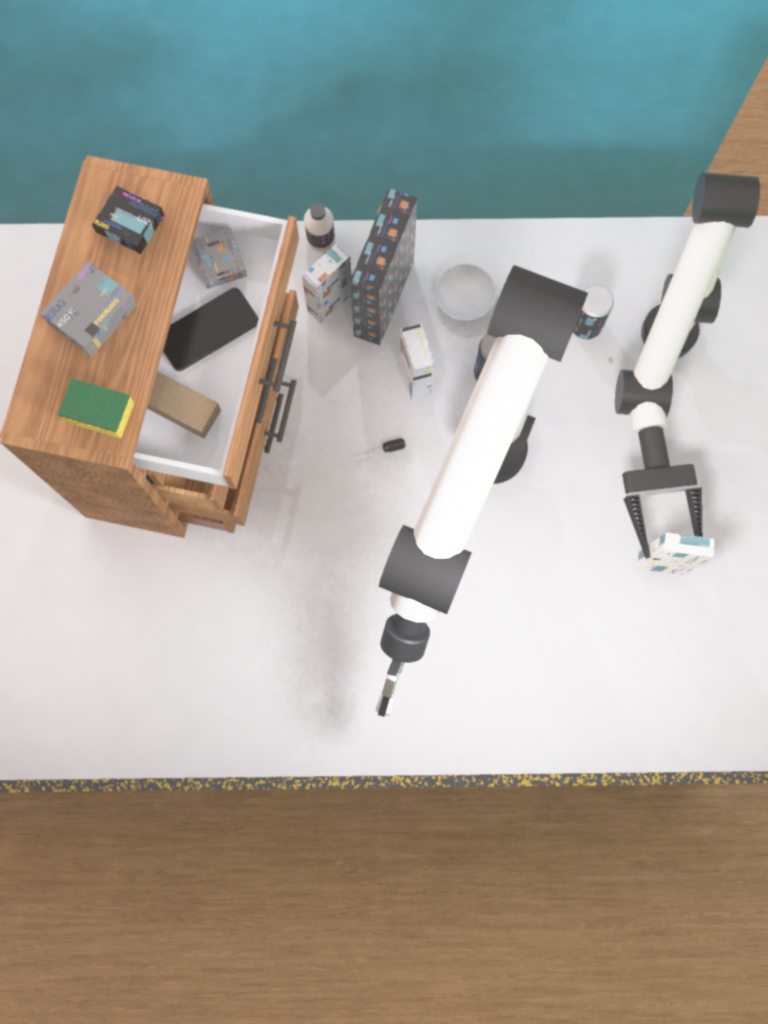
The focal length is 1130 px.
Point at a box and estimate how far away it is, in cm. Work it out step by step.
Position in the image: (89, 308)
Edges: (64, 336), (113, 281)
Size in the image = sqrt((113 - 64)^2 + (336 - 281)^2) = 74 px
Physical size: about 11.2 cm
Depth = focal length * physical size / size in the image = 1130 * 11.2 / 74 = 171.0 cm
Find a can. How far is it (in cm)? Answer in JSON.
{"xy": [594, 312], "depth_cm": 214.6}
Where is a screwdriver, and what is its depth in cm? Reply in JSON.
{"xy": [389, 446], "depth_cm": 219.1}
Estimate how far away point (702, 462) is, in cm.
220.5
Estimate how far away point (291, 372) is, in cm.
224.8
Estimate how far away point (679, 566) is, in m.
2.066
